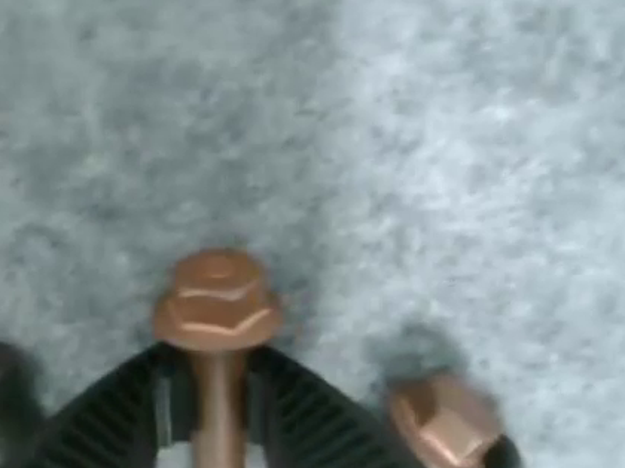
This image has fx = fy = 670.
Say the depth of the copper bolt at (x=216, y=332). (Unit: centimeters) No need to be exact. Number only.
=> 10
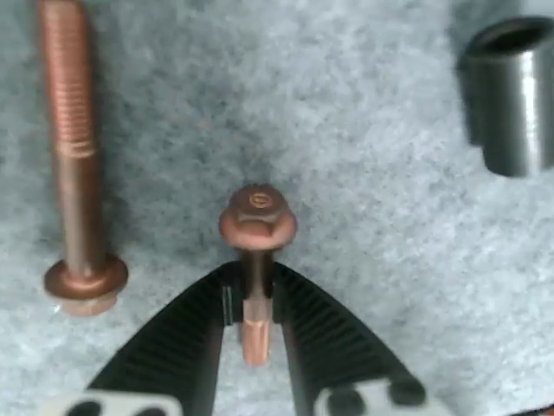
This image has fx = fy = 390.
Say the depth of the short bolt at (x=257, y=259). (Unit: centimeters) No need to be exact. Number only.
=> 11
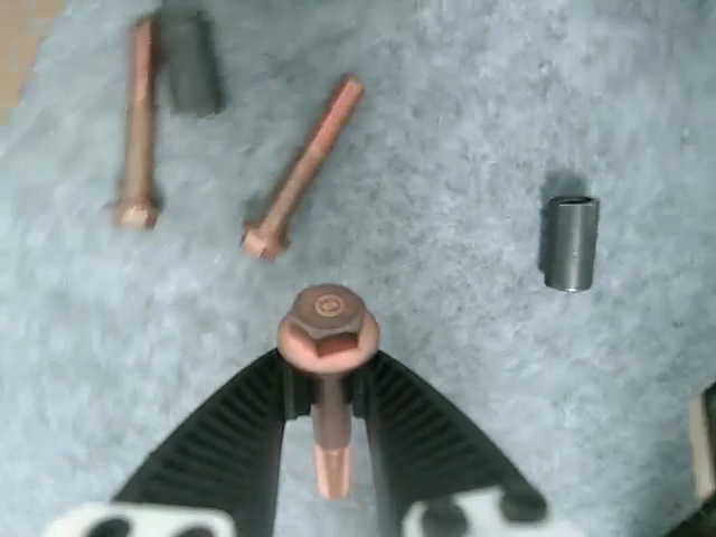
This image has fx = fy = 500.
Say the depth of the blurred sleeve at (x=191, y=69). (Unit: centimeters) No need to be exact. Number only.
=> 17
